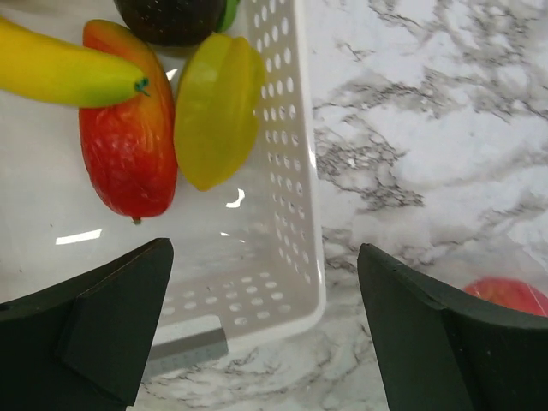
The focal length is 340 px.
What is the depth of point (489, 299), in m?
0.222
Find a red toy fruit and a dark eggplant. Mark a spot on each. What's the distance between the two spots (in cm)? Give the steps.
Red toy fruit: at (128, 151), depth ≈ 18.5 cm
Dark eggplant: at (181, 23), depth ≈ 18.4 cm
Difference across the image ≈ 7.7 cm
Depth difference = 18.5 − 18.4 = 0.1 cm
Distance = √(difference across the image² + depth difference²) = √(7.7² + 0.1²) = 7.7 cm
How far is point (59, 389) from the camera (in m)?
0.075
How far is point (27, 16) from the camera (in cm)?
19.9
